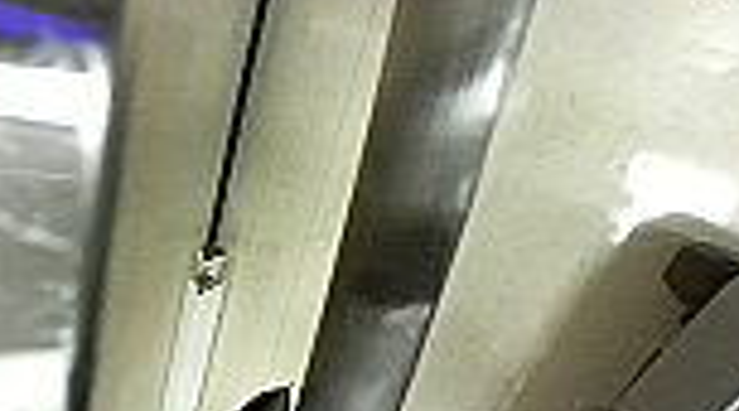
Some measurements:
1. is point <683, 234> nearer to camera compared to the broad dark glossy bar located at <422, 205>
nope
